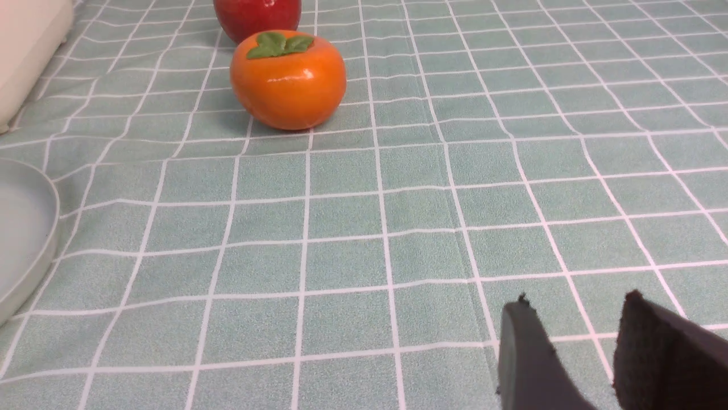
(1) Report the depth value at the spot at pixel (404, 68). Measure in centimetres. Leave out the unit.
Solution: 45.2
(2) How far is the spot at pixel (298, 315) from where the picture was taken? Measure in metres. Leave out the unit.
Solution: 0.262
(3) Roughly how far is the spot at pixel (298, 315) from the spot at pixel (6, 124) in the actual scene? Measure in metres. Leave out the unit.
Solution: 0.305
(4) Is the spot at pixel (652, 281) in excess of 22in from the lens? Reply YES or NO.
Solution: NO
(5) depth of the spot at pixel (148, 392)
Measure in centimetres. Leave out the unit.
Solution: 23.5
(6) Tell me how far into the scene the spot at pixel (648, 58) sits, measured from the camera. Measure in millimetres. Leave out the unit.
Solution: 426
